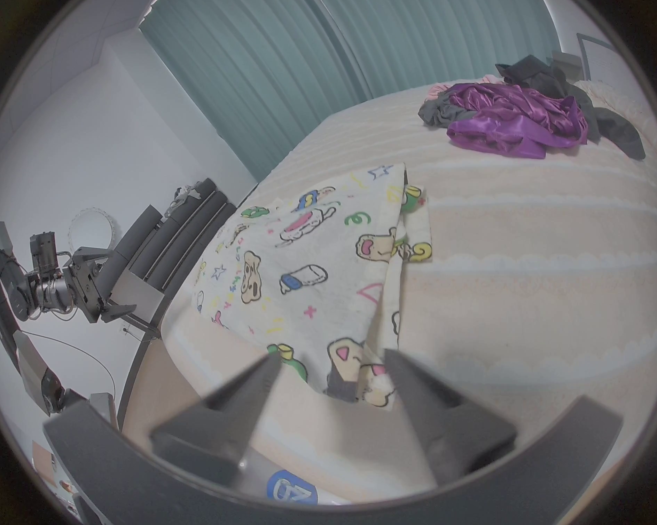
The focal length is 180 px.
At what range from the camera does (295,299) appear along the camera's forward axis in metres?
0.13

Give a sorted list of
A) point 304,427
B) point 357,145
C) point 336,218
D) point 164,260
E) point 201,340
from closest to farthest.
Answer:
point 304,427, point 336,218, point 201,340, point 357,145, point 164,260

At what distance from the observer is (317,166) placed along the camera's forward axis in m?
0.39

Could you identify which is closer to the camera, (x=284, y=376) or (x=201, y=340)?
(x=284, y=376)

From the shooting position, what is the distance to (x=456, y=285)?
0.11 meters

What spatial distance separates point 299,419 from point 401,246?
0.493 ft

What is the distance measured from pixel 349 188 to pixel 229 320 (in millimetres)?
180

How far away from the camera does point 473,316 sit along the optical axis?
92mm

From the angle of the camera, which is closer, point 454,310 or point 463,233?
point 454,310

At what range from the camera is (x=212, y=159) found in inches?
61.76

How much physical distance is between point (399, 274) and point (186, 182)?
223.4 centimetres

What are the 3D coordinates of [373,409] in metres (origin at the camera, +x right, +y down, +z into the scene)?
(0.027, 0.087, 0.087)

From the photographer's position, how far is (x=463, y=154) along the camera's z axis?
0.19 metres

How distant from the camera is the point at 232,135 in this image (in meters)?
1.59

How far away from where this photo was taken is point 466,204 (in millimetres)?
144

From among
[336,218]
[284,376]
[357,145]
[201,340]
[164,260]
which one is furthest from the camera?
[164,260]

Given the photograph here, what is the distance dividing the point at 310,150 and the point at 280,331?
23.37 inches

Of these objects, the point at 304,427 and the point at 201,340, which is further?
the point at 201,340

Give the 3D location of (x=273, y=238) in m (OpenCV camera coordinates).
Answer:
(-0.052, -0.022, 0.167)

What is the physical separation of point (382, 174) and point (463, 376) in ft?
0.58

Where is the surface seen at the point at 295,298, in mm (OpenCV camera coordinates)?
(-24, 26, 126)

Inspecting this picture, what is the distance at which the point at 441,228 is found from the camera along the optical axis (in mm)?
143

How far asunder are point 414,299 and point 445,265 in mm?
37
